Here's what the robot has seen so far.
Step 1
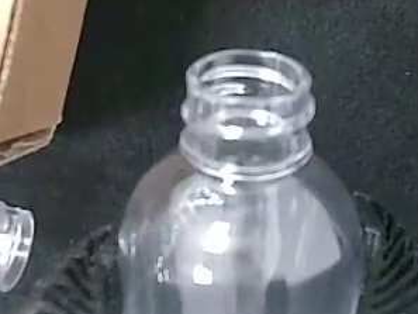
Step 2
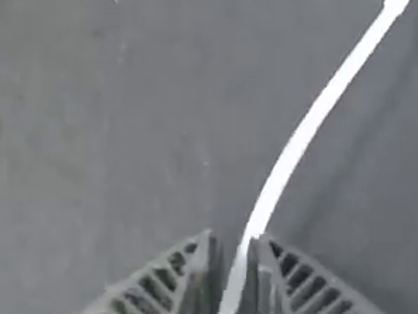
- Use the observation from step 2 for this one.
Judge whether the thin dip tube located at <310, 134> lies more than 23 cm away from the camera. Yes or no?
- No.
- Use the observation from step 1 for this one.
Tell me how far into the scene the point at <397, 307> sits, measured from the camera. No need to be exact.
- 10 cm.
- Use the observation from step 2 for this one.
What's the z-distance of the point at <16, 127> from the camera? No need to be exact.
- 15 cm.
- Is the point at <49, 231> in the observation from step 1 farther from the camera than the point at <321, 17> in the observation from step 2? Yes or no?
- Yes.
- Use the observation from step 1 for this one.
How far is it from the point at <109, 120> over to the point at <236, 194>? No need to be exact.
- 6 cm.
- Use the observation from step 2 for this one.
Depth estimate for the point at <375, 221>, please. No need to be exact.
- 13 cm.
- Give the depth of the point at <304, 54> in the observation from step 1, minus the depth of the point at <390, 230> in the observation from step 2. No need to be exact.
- 3 cm.
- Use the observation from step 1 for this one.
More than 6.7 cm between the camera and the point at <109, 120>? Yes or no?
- Yes.
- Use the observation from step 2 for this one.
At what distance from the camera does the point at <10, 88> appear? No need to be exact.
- 15 cm.
